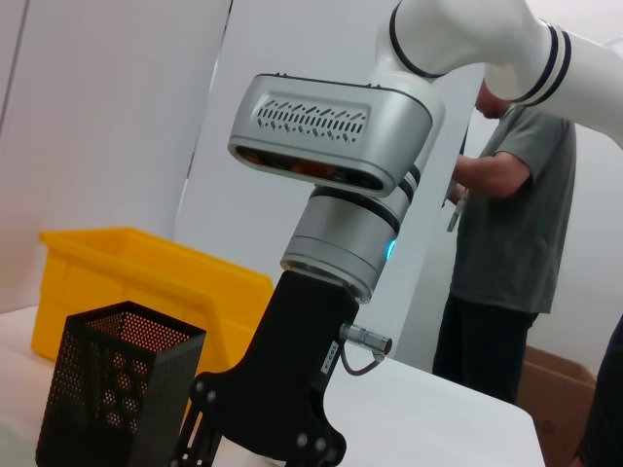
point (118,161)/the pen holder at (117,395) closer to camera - the pen holder at (117,395)
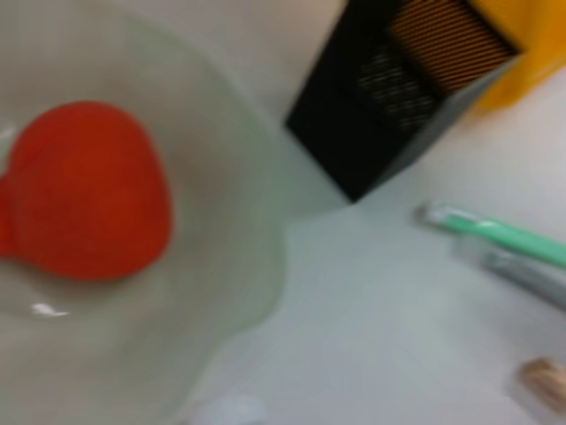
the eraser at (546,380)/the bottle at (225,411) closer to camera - the bottle
